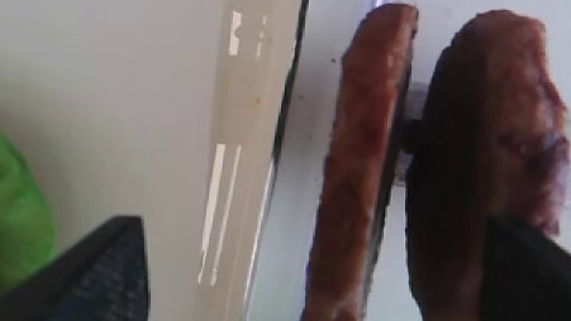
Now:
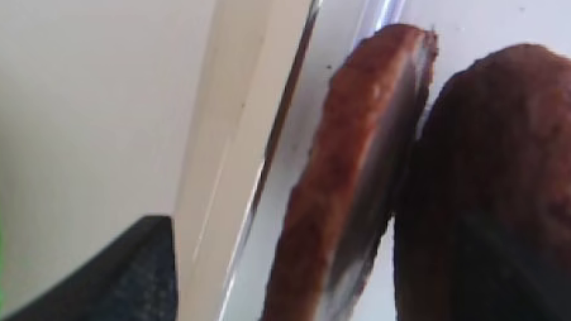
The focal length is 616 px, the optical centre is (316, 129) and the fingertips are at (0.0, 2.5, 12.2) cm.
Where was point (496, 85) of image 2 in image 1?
[468, 49]
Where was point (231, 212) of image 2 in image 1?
[253, 197]
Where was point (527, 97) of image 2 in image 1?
[488, 54]
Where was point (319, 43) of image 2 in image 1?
[319, 38]
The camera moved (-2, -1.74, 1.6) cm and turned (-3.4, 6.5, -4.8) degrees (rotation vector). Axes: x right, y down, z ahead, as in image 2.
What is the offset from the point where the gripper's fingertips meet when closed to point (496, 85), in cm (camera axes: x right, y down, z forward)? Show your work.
Same point in image 1: (468, 49)
Lens distortion: small
Corrected for the turn = (468, 49) rotated by (3.4, -6.5, 4.8) degrees = (404, 24)
Parallax in x = 404 - 496 = -92 px
Pixels from centre = 404 - 316 = 88 px
Depth = (focal length * move right - pixels from centre * move ahead) / parallax = (616 * (-2) - 88 * 1.6) / (-92) = (-1232 - 140.8) / (-92) = -1372.8 / (-92) = 14.9 cm
Right of the camera = (x - centre x) * depth / focal length = (496 - 316) * 14.9 / 616 = 4.4 cm
Down from the camera = (y - centre y) * depth / focal length = (85 - 129) * 14.9 / 616 = -1.1 cm
Offset = (right, down, depth) - fingertips = (4.4, -1.1, 14.9) - (0.0, 2.5, 12.2) = (4.4, -3.6, 2.7) cm
Is that point where the fingertips would close? no
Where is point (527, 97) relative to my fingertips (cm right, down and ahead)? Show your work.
Same point in image 1: (488, 54)
Lens distortion: small
Corrected for the turn = (488, 54) rotated by (3.4, -6.5, 4.8) degrees = (423, 31)
Parallax in x = 423 - 527 = -104 px
Pixels from centre = 423 - 316 = 107 px
Depth = (focal length * move right - pixels from centre * move ahead) / parallax = (616 * (-2) - 107 * 1.6) / (-104) = (-1232 - 171.2) / (-104) = -1403.2 / (-104) = 13.5 cm
Right of the camera = (x - centre x) * depth / focal length = (527 - 316) * 13.5 / 616 = 4.6 cm
Down from the camera = (y - centre y) * depth / focal length = (97 - 129) * 13.5 / 616 = -0.7 cm
Offset = (right, down, depth) - fingertips = (4.6, -0.7, 13.5) - (0.0, 2.5, 12.2) = (4.6, -3.2, 1.3) cm
Is that point where the fingertips would close? no
